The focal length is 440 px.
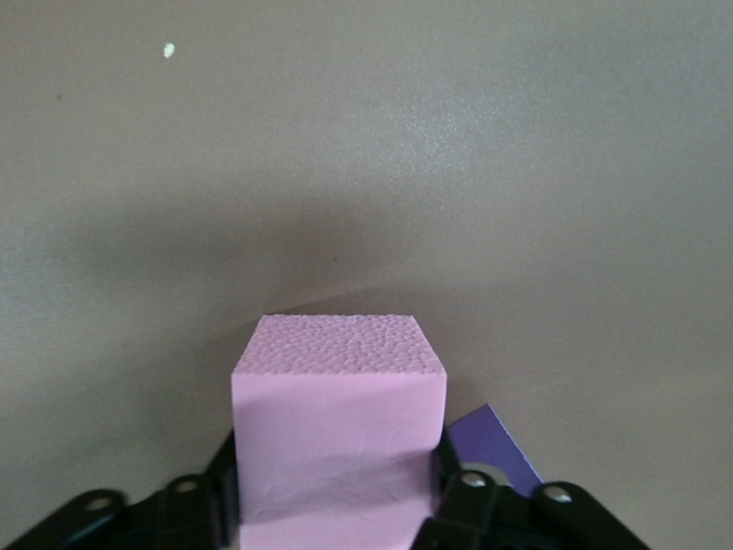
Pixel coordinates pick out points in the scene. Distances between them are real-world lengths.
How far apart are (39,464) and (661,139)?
282mm

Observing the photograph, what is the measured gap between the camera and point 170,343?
174 mm

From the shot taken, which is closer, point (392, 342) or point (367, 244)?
point (392, 342)

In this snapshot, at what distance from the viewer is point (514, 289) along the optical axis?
0.180 m

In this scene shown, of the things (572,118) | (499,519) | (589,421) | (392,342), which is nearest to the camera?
(499,519)

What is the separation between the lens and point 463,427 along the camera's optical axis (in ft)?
0.606

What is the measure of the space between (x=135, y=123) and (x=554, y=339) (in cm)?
18.3

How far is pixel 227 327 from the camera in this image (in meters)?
0.174

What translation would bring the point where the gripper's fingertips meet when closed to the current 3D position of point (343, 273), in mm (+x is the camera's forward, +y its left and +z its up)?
(10, -1, 61)

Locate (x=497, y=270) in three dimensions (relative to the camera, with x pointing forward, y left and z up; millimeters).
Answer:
(178, -51, 2)

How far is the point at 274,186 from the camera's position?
16.5cm

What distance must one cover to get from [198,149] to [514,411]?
16.6cm

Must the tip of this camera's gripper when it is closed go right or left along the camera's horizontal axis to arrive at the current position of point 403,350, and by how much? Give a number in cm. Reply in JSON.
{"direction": "right", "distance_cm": 2.2}

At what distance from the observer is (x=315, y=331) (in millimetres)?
153

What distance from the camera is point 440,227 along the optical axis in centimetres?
17.3

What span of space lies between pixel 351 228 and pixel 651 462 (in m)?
0.173

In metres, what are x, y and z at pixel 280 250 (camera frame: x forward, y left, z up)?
(0.170, 0.034, 0.010)

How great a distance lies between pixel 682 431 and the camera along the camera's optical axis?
198 millimetres

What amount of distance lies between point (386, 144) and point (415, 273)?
50 millimetres

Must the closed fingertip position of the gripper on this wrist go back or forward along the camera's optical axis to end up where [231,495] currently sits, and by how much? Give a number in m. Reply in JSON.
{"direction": "back", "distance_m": 0.039}

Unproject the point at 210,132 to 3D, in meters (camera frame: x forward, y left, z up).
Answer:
(0.160, 0.058, 0.052)

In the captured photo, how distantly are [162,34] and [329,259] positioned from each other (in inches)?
3.86

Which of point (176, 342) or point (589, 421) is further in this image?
point (589, 421)

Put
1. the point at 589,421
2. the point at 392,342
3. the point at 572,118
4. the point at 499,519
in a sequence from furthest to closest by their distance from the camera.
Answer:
the point at 589,421, the point at 572,118, the point at 392,342, the point at 499,519

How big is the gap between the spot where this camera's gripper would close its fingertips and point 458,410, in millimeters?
55

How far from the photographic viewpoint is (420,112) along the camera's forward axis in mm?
164
